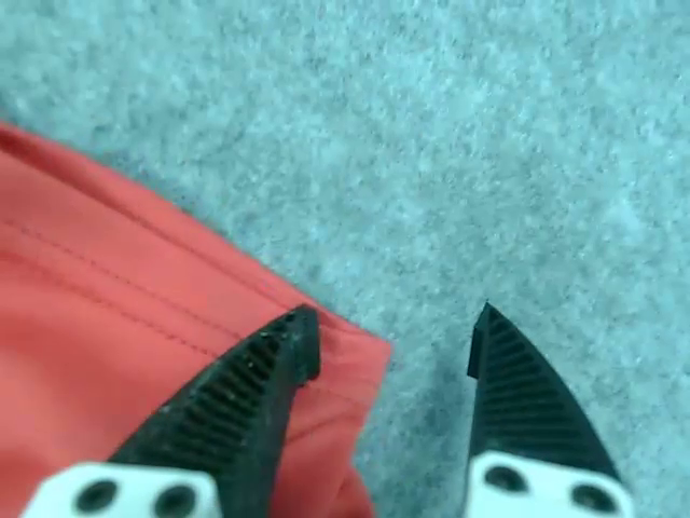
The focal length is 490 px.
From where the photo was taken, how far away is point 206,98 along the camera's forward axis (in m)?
0.114

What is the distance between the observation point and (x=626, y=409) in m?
0.158

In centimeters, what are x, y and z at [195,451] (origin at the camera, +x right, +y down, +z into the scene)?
(-2.4, 3.4, 8.4)

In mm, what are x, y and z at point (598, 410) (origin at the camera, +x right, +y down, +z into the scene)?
(82, 50, 155)

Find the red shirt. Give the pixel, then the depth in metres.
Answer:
(129, 324), 0.108 metres

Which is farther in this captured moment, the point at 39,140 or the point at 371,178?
the point at 371,178

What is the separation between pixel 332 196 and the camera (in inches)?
4.88

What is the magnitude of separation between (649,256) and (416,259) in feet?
0.261

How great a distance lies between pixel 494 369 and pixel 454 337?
0.117 ft

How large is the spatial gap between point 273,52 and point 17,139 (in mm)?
59

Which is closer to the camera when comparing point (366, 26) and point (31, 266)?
point (31, 266)

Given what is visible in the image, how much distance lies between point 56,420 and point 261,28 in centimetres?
9.8

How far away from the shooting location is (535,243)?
0.142 meters

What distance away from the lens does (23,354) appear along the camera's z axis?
0.102 m

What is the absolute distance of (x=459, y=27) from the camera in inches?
5.11

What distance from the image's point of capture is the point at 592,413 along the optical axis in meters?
0.154

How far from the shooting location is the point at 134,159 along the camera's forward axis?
0.110 m
